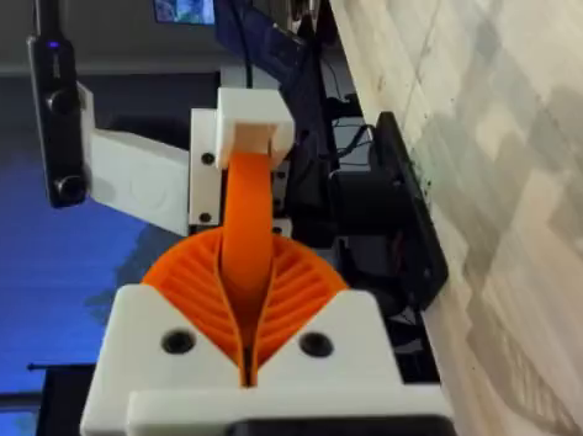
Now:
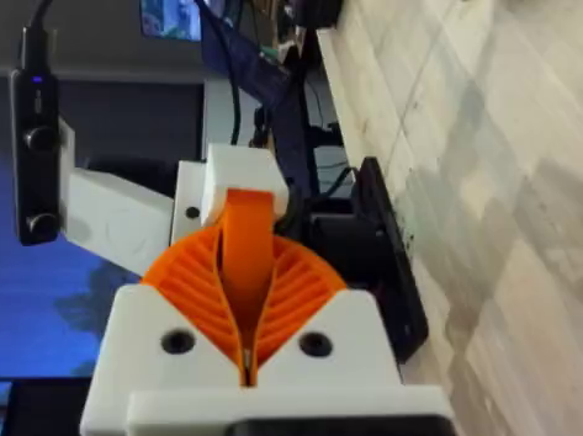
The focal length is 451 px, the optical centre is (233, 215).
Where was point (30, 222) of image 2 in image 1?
[58, 184]
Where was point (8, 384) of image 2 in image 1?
[43, 372]
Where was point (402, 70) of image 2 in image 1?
[414, 20]
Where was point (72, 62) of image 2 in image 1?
[88, 56]
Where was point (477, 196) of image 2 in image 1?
[493, 133]
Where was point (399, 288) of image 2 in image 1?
[419, 237]
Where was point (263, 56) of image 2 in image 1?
[276, 27]
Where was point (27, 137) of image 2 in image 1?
[49, 101]
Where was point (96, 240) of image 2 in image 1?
[121, 198]
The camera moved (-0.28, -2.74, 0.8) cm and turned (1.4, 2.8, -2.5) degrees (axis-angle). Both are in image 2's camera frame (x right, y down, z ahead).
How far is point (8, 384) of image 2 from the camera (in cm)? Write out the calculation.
In image 1: (43, 372)
Lens distortion: small
Without the rotation = (43, 372) rotated by (-1.4, -2.8, 2.5) degrees = (7, 379)
Shift in y = 379 − 384 = -5 px, too small to triangulate
Depth ≈ 228.1 cm
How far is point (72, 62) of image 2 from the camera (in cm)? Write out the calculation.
In image 1: (88, 56)
Lens distortion: small
Without the rotation = (88, 56) rotated by (-1.4, -2.8, 2.5) degrees = (72, 59)
Shift in y = 59 − 62 = -3 px, too small to triangulate
Depth ≈ 375.2 cm
